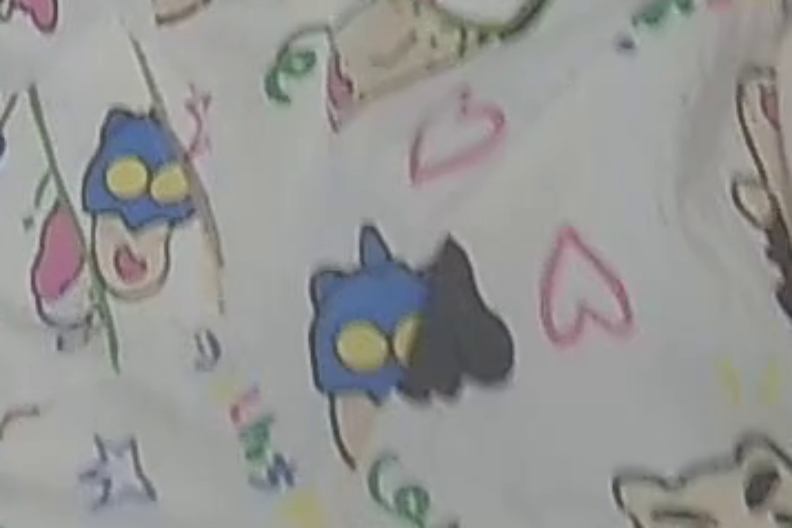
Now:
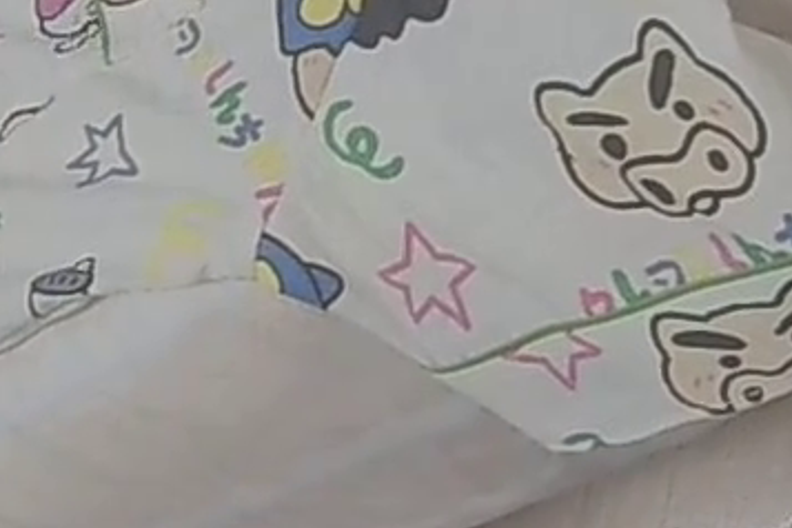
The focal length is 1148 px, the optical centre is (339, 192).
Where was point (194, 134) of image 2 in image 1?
[219, 467]
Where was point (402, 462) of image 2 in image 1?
out of view
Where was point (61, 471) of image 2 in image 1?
out of view
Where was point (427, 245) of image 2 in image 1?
out of view
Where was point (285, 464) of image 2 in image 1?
out of view
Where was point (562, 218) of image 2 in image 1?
out of view
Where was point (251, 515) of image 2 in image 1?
out of view
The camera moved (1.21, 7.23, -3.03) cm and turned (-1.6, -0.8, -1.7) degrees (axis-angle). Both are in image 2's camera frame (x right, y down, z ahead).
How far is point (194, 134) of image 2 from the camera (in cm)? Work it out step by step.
Match in image 1: (219, 467)
Lens distortion: small
With the camera's turn undone = (219, 467) rotated by (1.6, 0.8, 1.7) degrees = (228, 430)
Shift in y = 430 - 134 = 296 px
Pixels from centre = 430 - 192 = 238 px
Depth = (focal length × move down - pixels from centre × move ahead) / shift = (1148 × 7.23 - 238 × (-3.03)) / 296 = (8300.04 - (-721.14)) / 296 = 9021.18 / 296 = 30.5 cm
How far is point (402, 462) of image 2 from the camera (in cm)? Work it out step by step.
Match in image 1: out of view, so can't triangulate
Depth by eye ≈ 34.7 cm
